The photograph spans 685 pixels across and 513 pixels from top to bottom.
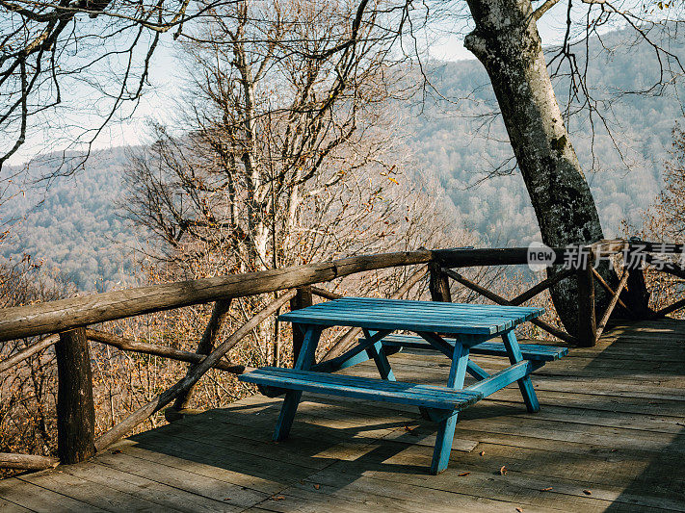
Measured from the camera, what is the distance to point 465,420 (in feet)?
10.6

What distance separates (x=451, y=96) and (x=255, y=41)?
3080 millimetres

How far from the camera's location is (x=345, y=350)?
4630 mm

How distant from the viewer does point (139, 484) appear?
2557mm

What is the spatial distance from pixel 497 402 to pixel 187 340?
9206 millimetres

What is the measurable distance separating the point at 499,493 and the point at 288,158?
5.90 m

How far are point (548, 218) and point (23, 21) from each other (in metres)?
5.11

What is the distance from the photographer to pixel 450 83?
2991 cm

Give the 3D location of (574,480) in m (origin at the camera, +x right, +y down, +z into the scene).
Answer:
(0.96, 0.93, 2.34)

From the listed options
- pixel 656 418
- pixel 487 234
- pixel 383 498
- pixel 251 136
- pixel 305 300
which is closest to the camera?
pixel 383 498

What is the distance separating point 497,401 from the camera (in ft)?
11.6

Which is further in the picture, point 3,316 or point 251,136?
point 251,136

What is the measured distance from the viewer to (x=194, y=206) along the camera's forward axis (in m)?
14.4

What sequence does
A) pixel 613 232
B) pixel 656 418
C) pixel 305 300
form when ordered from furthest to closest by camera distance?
1. pixel 613 232
2. pixel 305 300
3. pixel 656 418

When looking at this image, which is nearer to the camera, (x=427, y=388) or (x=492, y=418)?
(x=427, y=388)

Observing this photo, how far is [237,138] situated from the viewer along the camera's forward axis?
9.94m

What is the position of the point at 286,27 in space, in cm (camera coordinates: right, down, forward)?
(-93, -381, 952)

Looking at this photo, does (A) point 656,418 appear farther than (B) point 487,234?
No

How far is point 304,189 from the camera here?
12.0 m

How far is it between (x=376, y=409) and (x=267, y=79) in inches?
354

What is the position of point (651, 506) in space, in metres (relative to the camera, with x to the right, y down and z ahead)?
(1.13, 0.92, 2.07)

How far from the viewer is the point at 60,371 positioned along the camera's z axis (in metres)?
2.77

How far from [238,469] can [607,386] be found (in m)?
2.47
